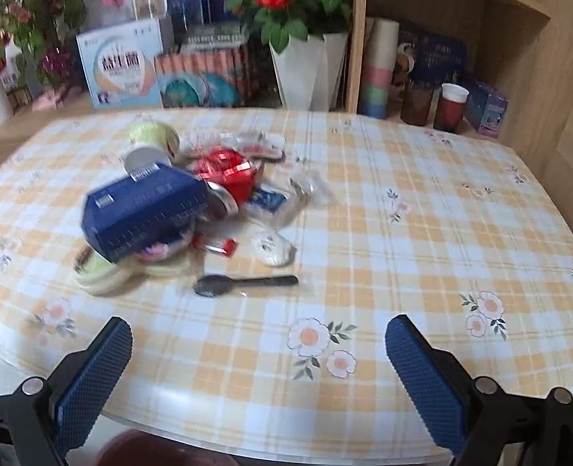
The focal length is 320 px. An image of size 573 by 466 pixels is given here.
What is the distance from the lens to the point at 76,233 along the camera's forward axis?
1.176 feet

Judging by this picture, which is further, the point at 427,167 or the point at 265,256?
the point at 427,167

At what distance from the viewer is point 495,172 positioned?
50.6 cm

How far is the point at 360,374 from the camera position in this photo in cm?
25.3

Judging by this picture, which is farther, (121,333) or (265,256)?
(265,256)

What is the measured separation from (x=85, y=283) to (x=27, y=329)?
0.10 metres

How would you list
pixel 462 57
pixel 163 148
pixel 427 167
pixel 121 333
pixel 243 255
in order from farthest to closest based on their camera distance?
pixel 462 57, pixel 427 167, pixel 163 148, pixel 243 255, pixel 121 333

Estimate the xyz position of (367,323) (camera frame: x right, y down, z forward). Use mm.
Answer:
(79, 86, 290)

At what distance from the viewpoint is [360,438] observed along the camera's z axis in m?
0.21

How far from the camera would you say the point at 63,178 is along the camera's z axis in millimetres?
452

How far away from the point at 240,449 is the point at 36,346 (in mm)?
235

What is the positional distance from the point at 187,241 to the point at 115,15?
102.6cm

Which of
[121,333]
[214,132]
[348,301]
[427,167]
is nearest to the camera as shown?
[121,333]

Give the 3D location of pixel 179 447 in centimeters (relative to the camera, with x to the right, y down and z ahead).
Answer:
(-19.9, 42.1, 48.9)

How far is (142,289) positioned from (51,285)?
12.7cm

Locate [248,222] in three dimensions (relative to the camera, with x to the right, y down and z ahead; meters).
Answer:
(-0.046, -0.013, 0.384)

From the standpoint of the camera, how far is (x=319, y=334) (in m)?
0.28

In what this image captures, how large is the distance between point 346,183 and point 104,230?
324mm

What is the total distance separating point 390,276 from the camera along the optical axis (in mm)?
331

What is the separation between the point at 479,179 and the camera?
481mm

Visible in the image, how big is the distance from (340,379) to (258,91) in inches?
28.42

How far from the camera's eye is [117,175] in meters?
0.45
